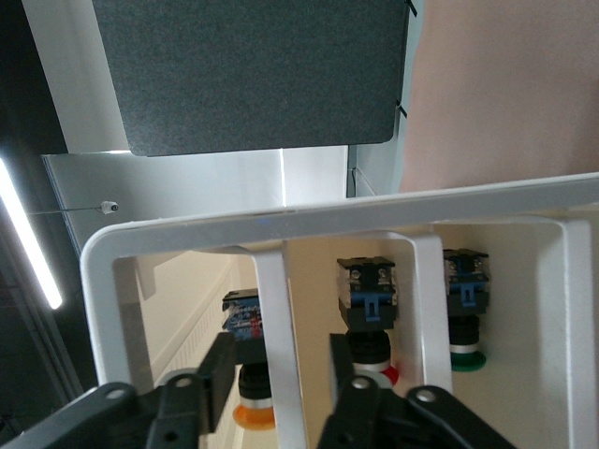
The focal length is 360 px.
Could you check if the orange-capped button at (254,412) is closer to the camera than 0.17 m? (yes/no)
no
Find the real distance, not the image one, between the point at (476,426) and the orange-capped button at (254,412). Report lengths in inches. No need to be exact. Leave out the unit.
6
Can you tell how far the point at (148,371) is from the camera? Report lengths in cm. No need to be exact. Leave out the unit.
16
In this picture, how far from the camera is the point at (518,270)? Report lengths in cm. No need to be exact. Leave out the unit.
20
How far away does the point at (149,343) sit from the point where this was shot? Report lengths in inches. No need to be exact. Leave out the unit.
6
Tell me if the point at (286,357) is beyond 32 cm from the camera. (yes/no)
no
